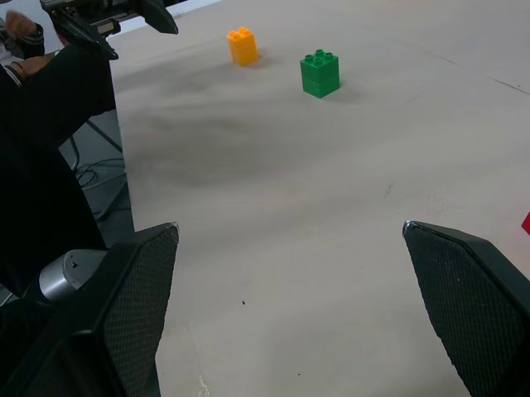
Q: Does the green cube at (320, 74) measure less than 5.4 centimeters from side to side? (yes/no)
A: yes
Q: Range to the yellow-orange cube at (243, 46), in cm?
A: 44.7 centimeters
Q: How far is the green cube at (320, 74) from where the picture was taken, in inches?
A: 13.7 inches
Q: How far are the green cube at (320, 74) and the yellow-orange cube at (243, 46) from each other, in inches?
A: 6.0 inches
